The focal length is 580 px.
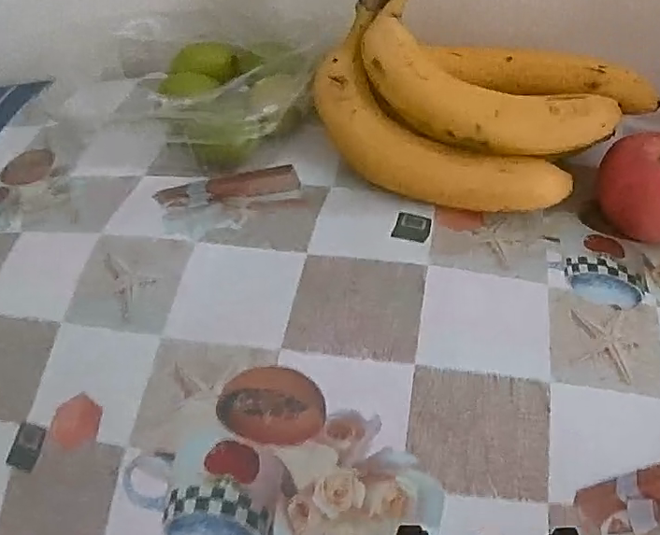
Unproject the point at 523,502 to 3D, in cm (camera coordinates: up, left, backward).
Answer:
(-10.4, -8.4, -22.8)

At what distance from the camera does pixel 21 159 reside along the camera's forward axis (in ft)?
1.381

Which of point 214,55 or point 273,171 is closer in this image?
point 273,171

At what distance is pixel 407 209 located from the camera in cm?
34.7

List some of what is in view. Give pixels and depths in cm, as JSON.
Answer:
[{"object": "checked tablecloth", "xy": [340, 314], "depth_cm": 29.7}]

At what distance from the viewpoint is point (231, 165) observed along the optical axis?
15.14 inches

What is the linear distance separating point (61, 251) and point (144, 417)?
0.138 m

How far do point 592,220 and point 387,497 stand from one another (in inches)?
8.78

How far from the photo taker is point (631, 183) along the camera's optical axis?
302 mm

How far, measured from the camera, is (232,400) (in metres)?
0.272

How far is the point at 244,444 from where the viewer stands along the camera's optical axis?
0.844 feet

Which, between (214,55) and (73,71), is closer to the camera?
(214,55)

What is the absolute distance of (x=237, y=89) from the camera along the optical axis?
0.364 meters

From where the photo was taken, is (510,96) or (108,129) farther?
(108,129)

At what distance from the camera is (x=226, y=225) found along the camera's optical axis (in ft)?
1.127

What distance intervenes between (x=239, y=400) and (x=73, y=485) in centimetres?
9.6

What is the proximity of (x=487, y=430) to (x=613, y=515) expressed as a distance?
7.2 cm

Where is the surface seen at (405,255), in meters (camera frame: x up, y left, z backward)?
(0.007, -0.042, -0.320)
